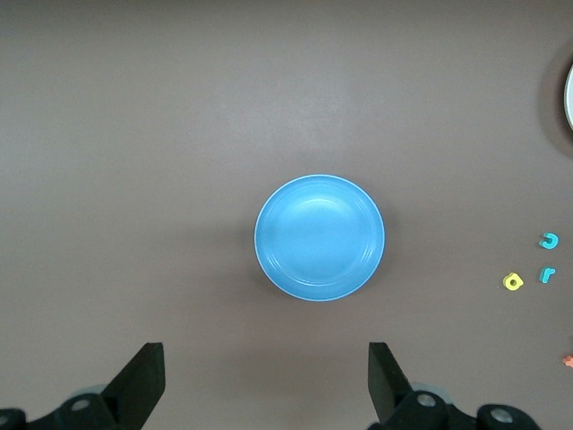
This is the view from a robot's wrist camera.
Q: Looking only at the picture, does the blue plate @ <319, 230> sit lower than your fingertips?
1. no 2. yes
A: 1
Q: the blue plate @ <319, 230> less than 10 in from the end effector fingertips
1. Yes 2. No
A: 2
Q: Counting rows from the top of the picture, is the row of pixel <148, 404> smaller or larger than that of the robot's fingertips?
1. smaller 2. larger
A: 2
